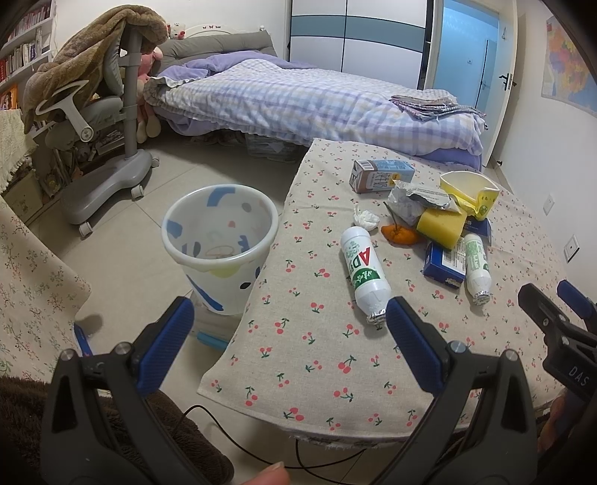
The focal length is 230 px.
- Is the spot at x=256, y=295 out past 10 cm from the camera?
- Yes
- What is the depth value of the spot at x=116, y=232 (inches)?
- 28.3 in
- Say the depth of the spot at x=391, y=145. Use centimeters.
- 52.9 cm
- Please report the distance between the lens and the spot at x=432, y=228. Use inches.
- 10.0 in
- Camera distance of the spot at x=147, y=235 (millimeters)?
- 721 mm
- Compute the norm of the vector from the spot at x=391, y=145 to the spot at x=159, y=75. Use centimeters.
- 136.8 cm
